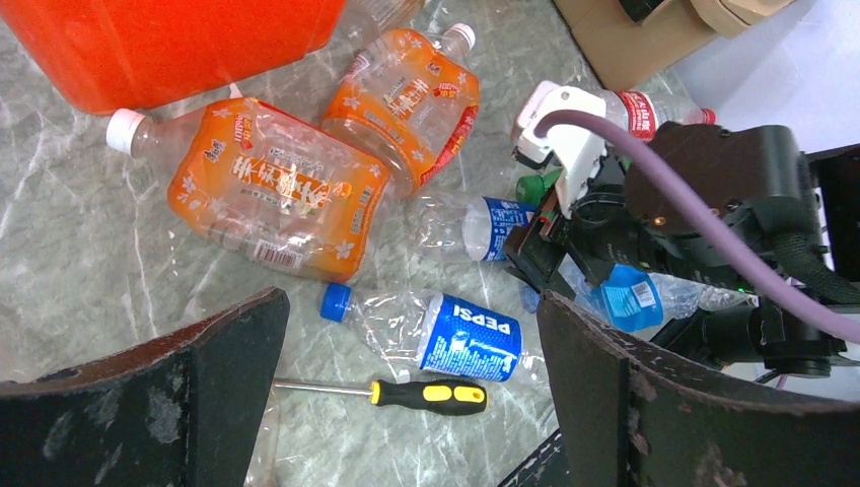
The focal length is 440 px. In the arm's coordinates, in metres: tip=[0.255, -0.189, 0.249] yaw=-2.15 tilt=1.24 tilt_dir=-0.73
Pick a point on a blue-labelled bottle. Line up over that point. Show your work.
Blue-labelled bottle: at (431, 332)
Spot straight below the gripper: (305, 350)
Gap right in the picture ~ 0.095 m
Gap up in the picture ~ 0.017 m
Picture right, in the arm's axes = (cos(yaw), sin(yaw)) = (cos(-2.15), sin(-2.15)) = (-0.547, -0.837)
Picture up, in the arm's axes = (-sin(yaw), cos(yaw)) = (0.837, -0.547)
Move = gap right * picture right + gap up * picture up = 0.095 * (-0.547, -0.837) + 0.017 * (0.837, -0.547) = (-0.038, -0.089) m
Goal = tip + move = (0.255, -0.189) + (-0.038, -0.089) = (0.217, -0.278) m
Distance to move = sqrt((-0.038)**2 + (-0.089)**2) = 0.097 m
Lined up already (within 0.02 m)? 0.097 >= 0.02, so no
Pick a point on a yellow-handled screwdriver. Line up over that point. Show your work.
Yellow-handled screwdriver: at (449, 396)
Spot straight below the gripper: (305, 350)
Gap right in the picture ~ 0.115 m
Gap up in the picture ~ -0.033 m
Picture right, in the arm's axes = (cos(yaw), sin(yaw)) = (cos(-2.15), sin(-2.15)) = (-0.547, -0.837)
Picture up, in the arm's axes = (-sin(yaw), cos(yaw)) = (0.837, -0.547)
Move = gap right * picture right + gap up * picture up = 0.115 * (-0.547, -0.837) + (-0.033) * (0.837, -0.547) = (-0.091, -0.078) m
Goal = tip + move = (0.255, -0.189) + (-0.091, -0.078) = (0.164, -0.267) m
Distance to move = sqrt((-0.091)**2 + (-0.078)**2) = 0.120 m
Lined up already (within 0.02 m)? 0.120 >= 0.02, so no
